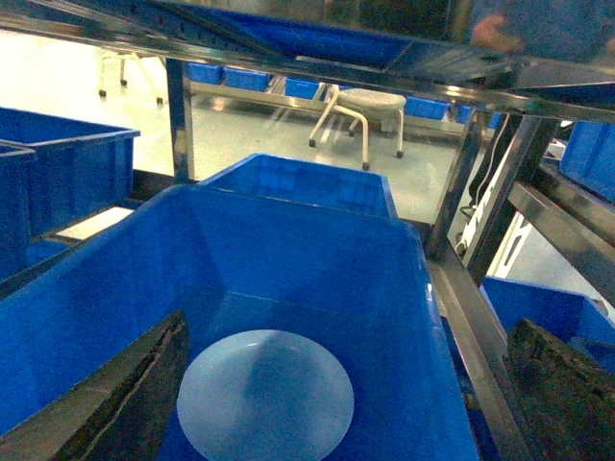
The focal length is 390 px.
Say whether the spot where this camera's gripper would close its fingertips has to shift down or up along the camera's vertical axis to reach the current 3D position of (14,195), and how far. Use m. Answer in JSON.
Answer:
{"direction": "up", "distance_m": 0.095}

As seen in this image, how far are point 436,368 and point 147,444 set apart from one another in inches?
9.65

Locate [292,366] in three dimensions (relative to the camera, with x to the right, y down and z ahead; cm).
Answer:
(-2.4, 15.6, 47.4)

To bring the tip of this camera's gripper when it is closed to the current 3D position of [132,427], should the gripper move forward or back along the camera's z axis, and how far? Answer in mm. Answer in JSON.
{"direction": "back", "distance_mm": 27}

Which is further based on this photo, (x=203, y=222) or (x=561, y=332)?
(x=561, y=332)

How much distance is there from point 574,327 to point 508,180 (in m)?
0.609

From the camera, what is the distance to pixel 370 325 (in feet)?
1.859

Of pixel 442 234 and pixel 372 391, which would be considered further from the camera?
pixel 442 234

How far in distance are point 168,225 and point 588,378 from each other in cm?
48.4

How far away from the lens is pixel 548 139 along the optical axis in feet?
2.410

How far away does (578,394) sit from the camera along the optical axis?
76mm

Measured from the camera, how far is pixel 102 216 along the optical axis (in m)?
0.906

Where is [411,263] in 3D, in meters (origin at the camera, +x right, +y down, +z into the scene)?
(0.113, 0.028, 0.438)

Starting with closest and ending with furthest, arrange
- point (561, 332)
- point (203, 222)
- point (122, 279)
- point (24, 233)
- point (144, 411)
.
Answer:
point (144, 411) → point (122, 279) → point (203, 222) → point (24, 233) → point (561, 332)

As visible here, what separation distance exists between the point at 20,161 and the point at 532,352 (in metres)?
0.753

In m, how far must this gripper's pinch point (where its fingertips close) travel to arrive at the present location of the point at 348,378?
0.380

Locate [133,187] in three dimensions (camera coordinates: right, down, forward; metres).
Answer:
(-0.476, -0.138, 1.028)

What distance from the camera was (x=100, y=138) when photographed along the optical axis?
840 mm

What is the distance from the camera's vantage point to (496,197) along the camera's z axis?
32.92 inches

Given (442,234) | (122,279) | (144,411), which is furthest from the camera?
(442,234)

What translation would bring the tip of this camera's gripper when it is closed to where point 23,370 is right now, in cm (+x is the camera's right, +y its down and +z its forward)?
(-22.5, 7.6, 18.8)

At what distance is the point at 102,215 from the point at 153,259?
54.1 cm

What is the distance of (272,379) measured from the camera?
0.455 metres

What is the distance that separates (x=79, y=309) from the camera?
1.124ft

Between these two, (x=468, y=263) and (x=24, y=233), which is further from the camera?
(x=468, y=263)

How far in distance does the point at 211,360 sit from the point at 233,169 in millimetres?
425

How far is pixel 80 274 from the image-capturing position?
33.9cm
